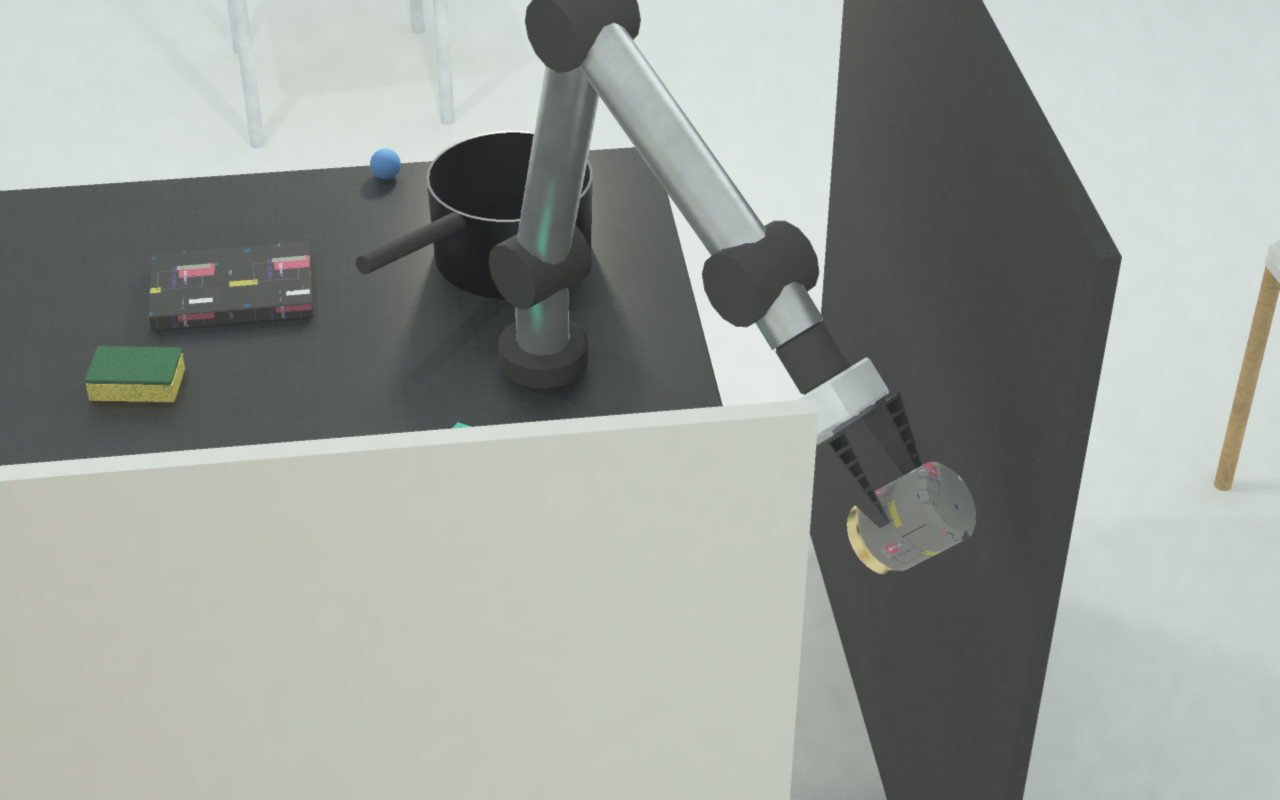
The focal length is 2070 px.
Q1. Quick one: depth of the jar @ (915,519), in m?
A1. Around 1.96 metres.

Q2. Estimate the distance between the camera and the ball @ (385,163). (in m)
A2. Around 2.66 metres.

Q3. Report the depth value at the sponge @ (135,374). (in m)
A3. Around 2.32 metres.

